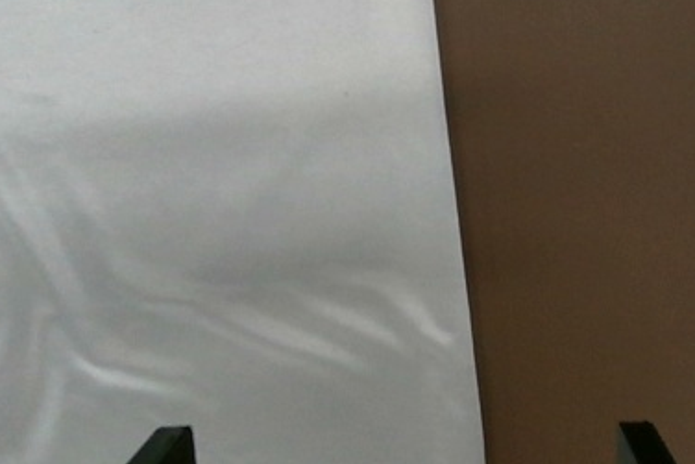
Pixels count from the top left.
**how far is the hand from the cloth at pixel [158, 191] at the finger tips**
around 38.3 cm

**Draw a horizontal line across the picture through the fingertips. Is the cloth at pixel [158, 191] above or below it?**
above

